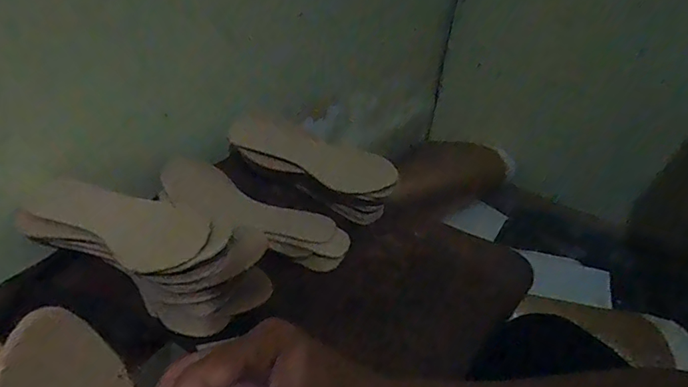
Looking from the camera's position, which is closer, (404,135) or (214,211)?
(214,211)

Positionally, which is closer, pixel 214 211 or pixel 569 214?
pixel 214 211

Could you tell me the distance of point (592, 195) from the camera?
111.4 centimetres

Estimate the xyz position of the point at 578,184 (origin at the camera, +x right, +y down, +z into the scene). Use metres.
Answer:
(0.544, -0.021, 1.123)

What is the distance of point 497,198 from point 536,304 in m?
0.483

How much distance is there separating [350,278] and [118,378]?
32.7 cm

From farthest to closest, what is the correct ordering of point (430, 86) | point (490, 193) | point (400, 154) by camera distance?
point (400, 154)
point (490, 193)
point (430, 86)

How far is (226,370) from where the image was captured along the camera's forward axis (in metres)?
0.238

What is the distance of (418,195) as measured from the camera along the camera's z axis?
1474 millimetres

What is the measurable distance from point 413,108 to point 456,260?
0.800 metres

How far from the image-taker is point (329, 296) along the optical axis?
518mm

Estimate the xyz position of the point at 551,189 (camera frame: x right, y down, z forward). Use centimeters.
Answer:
(50.8, -1.1, 118.5)

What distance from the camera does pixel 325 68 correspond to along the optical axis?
3.384ft

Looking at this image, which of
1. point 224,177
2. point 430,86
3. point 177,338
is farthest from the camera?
point 430,86

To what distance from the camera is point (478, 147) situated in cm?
122.5

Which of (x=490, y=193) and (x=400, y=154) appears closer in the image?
(x=490, y=193)

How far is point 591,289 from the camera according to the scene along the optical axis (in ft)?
3.461

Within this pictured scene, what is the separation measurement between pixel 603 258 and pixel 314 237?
3.212ft

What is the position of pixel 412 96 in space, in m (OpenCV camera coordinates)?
(0.171, -0.240, 1.202)

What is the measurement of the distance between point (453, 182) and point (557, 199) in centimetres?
26.9

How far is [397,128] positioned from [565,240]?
1.735ft

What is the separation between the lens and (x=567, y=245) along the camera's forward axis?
4.128 ft

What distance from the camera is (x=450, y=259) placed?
552 mm
